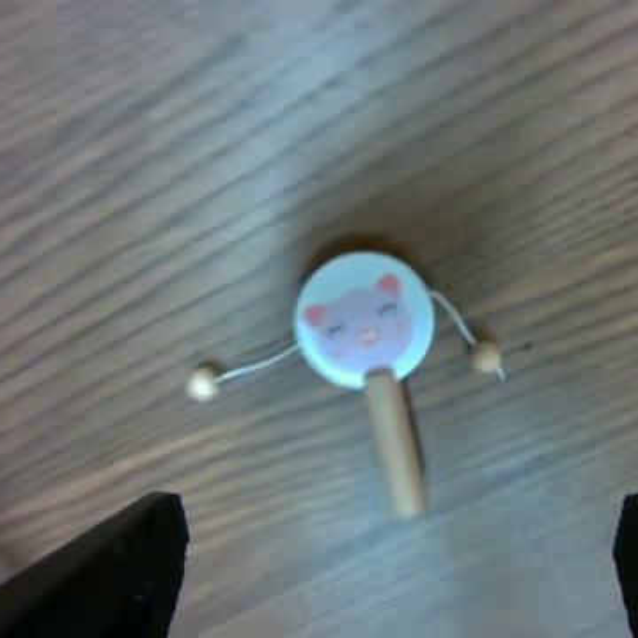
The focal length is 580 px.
Along the tool's pointing axis, how far past the tip is the little rattle drum at <362, 328> (centimeters)? No need to be exact. Write numbers in words.
Twelve centimetres.
Does the little rattle drum at <362, 328> sit on the left-hand side of the gripper in this picture?
Yes.
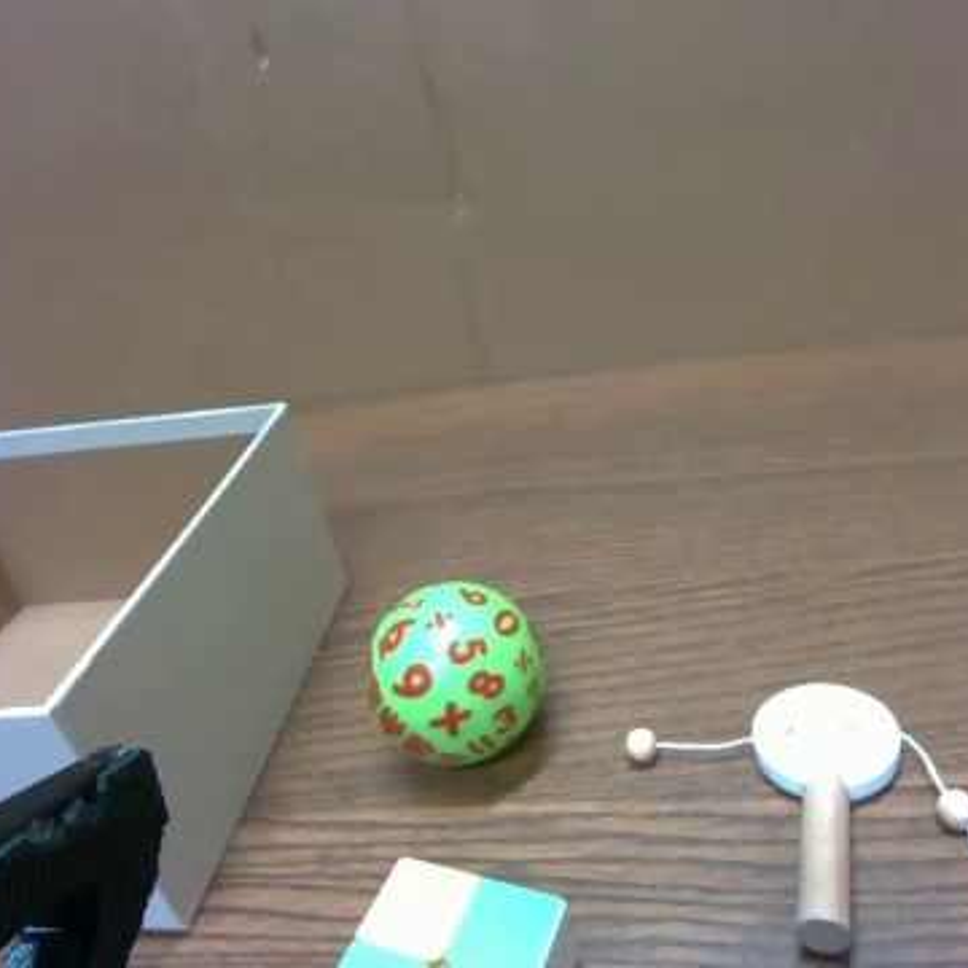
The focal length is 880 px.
Along the tool's pointing axis, how far past the tip is the coloured cube (centimeters)? No need to be exact. Write numbers in words.
Eight centimetres.
Does the coloured cube sit on the left-hand side of the gripper in this picture?
Yes.
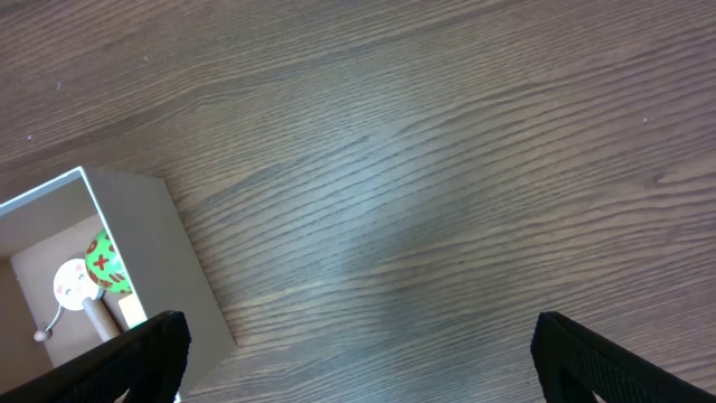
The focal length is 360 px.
Along the tool's pointing axis, how far past the tip is the container at <156, 242> (centimeters)? No need to be exact. Write numbers in words.
Nineteen centimetres.
Does the container at <156, 242> sit on the left-hand side of the gripper in this picture?
Yes.
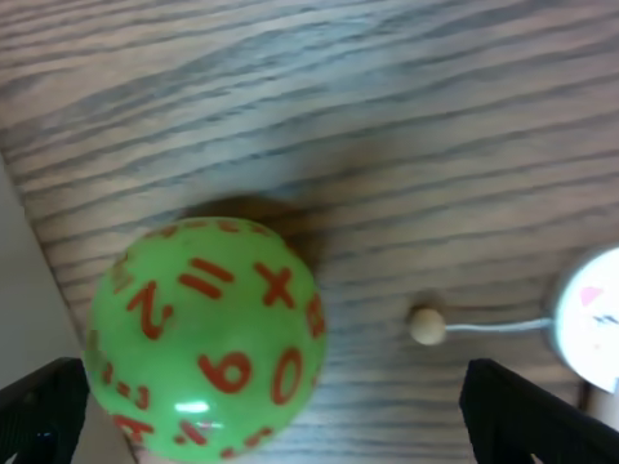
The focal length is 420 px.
Does the green ball sit on the left-hand side of the gripper in this picture?
Yes.
